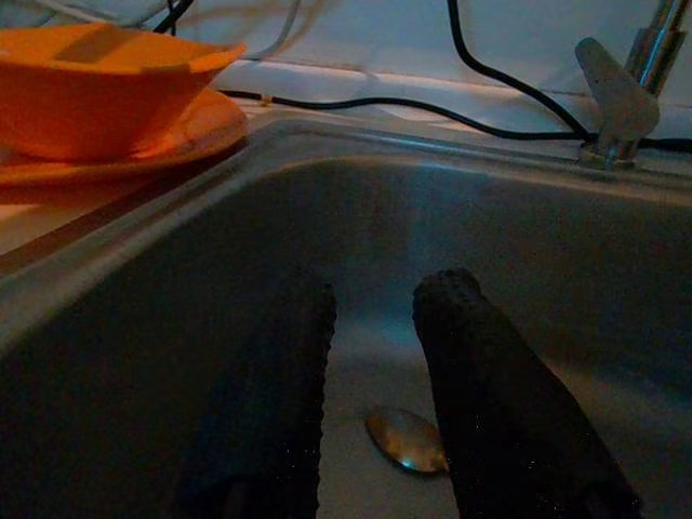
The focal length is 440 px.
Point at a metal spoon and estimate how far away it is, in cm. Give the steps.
Location: (407, 441)
Opposite edges: (395, 464), (420, 415)
Size in the image = √((420 − 395)² + (464 − 415)²) = 55 px
True size ≈ 3.9 cm
Distance = focal length × true size ÷ size in the image = 440 × 3.9 ÷ 55 = 31.2 cm
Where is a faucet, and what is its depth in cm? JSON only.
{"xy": [619, 95], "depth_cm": 27.1}
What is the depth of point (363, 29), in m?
0.386
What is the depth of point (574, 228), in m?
0.299
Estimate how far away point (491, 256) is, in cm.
32.3
